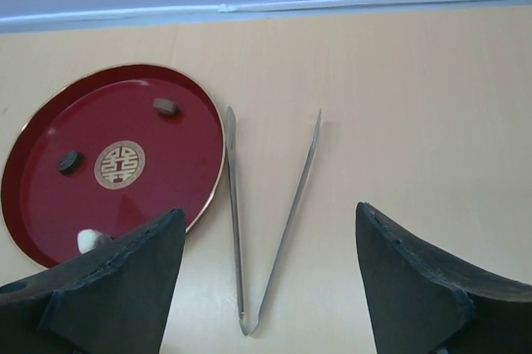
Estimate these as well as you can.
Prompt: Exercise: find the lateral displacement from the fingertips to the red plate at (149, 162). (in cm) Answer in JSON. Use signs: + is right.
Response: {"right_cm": -16.9}

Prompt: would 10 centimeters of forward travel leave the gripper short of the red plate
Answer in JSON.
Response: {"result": true}

